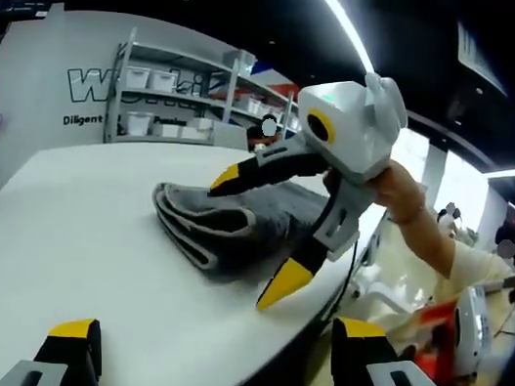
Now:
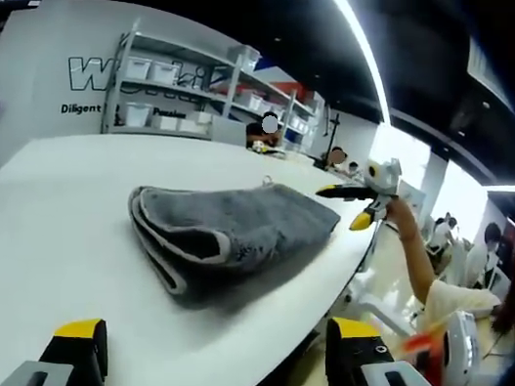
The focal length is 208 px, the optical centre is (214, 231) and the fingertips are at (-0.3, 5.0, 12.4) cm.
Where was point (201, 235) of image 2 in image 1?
[229, 213]
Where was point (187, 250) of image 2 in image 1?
[216, 228]
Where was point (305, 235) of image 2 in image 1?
[313, 220]
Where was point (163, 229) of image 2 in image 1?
[191, 214]
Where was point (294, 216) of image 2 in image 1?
[301, 206]
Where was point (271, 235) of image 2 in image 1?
[285, 216]
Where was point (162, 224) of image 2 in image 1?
[189, 211]
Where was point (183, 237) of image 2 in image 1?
[211, 218]
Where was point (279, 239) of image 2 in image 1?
[292, 221]
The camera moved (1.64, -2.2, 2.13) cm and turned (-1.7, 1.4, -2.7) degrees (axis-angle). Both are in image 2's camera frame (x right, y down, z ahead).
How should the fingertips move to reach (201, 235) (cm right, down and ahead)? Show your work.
Match in image 1: (229, 213)
Lens distortion: small
Corrected for the turn = (229, 213) rotated by (1.7, -1.4, 2.7) degrees = (225, 207)
Shift in y = 207 - 235 = -28 px
Pixels from centre = 207 - 231 = -24 px
Depth = (focal length * move down - pixels from centre * move ahead) / shift = (208 * (-2.2) - (-24) * 2.13) / (-28) = (-457.6 - (-51.12)) / (-28) = -406.48 / (-28) = 14.5 cm
Right of the camera = (x - centre x) * depth / focal length = (201 - 214) * 14.5 / 208 = -0.9 cm
Down from the camera = (y - centre y) * depth / focal length = (235 - 231) * 14.5 / 208 = 0.3 cm
Offset = (right, down, depth) - fingertips = (-0.9, 0.3, 14.5) - (-0.3, 5.0, 12.4) = (-0.6, -4.7, 2.1) cm
Between the fingers? no
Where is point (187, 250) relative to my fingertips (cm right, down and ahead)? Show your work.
Match in image 1: (216, 228)
Lens distortion: small
Corrected for the turn = (216, 228) rotated by (1.7, -1.4, 2.7) degrees = (211, 222)
Shift in y = 222 - 250 = -28 px
Pixels from centre = 222 - 231 = -9 px
Depth = (focal length * move down - pixels from centre * move ahead) / shift = (208 * (-2.2) - (-9) * 2.13) / (-28) = (-457.6 - (-19.17)) / (-28) = -438.43 / (-28) = 15.7 cm
Right of the camera = (x - centre x) * depth / focal length = (187 - 214) * 15.7 / 208 = -2.0 cm
Down from the camera = (y - centre y) * depth / focal length = (250 - 231) * 15.7 / 208 = 1.4 cm
Offset = (right, down, depth) - fingertips = (-2.0, 1.4, 15.7) - (-0.3, 5.0, 12.4) = (-1.7, -3.6, 3.3) cm
Between the fingers? no
